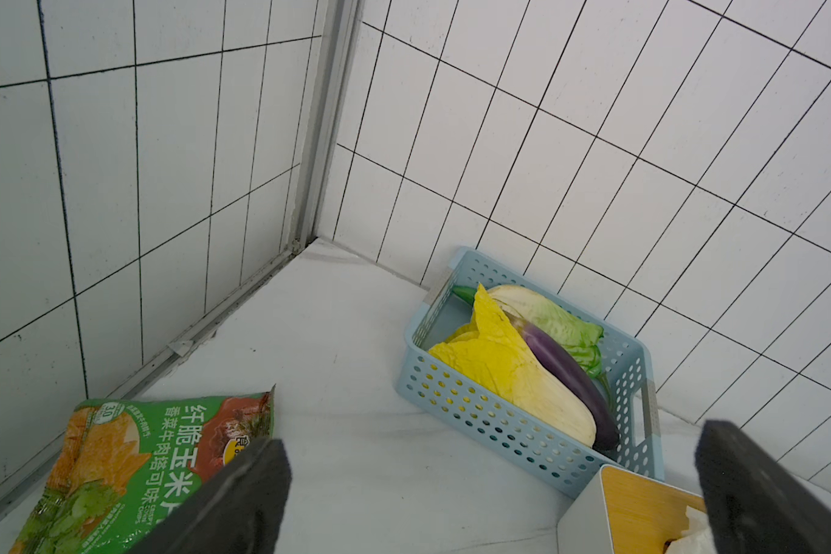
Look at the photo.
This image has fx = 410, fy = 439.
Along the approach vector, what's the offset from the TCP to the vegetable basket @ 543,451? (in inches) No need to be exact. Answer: 8in.
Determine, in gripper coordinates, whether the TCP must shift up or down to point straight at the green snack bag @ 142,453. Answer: Down.
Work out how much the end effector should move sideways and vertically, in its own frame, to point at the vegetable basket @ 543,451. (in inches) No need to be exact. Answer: Right by 3in, then down by 12in.
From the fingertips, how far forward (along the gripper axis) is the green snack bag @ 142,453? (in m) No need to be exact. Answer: 0.14m.
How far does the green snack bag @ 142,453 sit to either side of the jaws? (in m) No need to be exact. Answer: Left by 0.24m.
